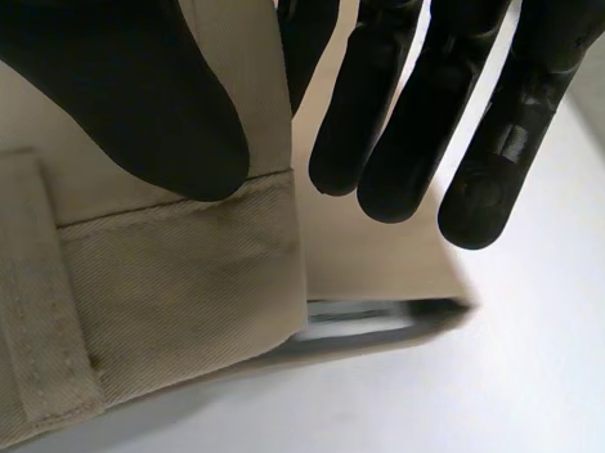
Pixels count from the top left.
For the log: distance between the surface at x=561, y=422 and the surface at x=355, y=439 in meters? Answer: 0.173
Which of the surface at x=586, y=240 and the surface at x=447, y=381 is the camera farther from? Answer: surface at x=586, y=240
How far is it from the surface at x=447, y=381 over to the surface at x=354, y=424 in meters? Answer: 0.069
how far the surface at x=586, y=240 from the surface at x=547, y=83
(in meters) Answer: 0.428
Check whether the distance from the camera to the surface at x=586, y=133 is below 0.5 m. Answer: no
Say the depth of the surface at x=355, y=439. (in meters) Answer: 0.219
